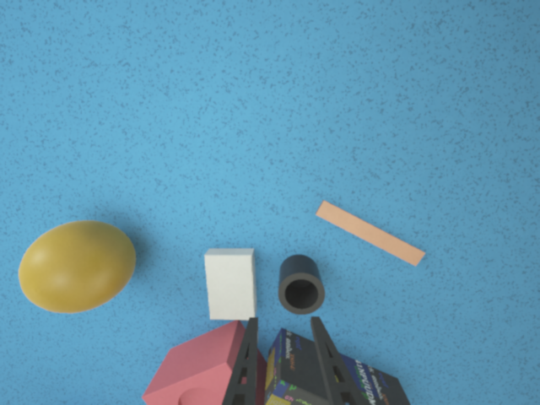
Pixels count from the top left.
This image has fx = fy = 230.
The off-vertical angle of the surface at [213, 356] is 0°.
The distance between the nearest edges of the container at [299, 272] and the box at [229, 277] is 2.1cm.
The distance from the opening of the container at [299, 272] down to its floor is 2.7cm.
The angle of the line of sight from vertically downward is 13°.
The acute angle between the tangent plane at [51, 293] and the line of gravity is 78°.
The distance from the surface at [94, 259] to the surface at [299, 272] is 13.9cm.
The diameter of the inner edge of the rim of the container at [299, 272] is 2.5cm.
